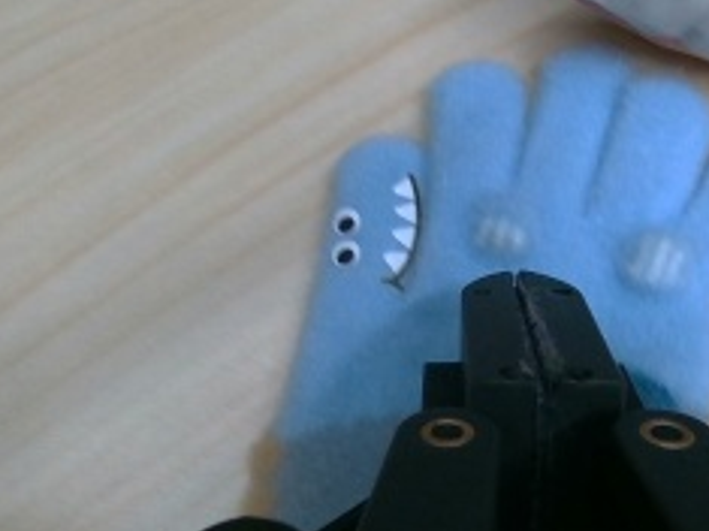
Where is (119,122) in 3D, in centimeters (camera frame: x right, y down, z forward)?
(-5.1, -3.2, 15.6)

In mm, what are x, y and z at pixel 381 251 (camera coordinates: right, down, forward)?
(6, -3, 133)

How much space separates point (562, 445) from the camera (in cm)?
7.5

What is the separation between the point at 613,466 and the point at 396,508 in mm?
25

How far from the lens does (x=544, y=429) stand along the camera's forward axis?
2.97 inches

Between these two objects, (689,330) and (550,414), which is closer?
(550,414)

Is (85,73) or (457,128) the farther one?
(85,73)

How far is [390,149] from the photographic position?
0.141 meters

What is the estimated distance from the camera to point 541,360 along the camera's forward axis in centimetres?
8.1

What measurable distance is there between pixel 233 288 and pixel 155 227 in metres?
0.023

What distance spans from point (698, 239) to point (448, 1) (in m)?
0.080

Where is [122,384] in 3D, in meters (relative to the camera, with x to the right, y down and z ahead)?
(-0.043, 0.023, 0.133)

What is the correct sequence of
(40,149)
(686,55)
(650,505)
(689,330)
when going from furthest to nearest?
1. (40,149)
2. (686,55)
3. (689,330)
4. (650,505)

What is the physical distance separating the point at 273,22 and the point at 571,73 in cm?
7.0

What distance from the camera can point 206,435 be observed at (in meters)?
0.126

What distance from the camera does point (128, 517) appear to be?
0.123 metres

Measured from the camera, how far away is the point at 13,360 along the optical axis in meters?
0.139

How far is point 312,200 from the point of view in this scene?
14.0cm

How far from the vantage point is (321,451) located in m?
0.119

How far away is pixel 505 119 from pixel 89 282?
0.303ft

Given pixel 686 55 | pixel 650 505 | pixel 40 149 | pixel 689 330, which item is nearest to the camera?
pixel 650 505

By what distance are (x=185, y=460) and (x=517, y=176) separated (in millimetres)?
84
